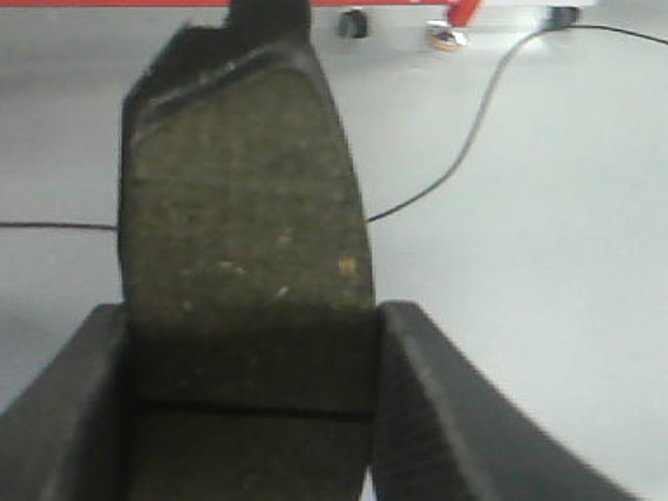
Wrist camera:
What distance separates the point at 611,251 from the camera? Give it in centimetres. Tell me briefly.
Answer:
The distance between the lens and the point at 611,251 is 162.6 cm.
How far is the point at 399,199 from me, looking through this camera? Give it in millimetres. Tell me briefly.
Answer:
From where the picture was taken, the point at 399,199 is about 1558 mm away.
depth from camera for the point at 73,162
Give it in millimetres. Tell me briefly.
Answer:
The z-distance from the camera to the point at 73,162 is 1400 mm.
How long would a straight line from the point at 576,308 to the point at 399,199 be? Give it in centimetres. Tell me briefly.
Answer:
The point at 576,308 and the point at 399,199 sit about 34.8 cm from each other.
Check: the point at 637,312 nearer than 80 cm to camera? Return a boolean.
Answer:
false
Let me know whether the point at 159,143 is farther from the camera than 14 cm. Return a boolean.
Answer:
false
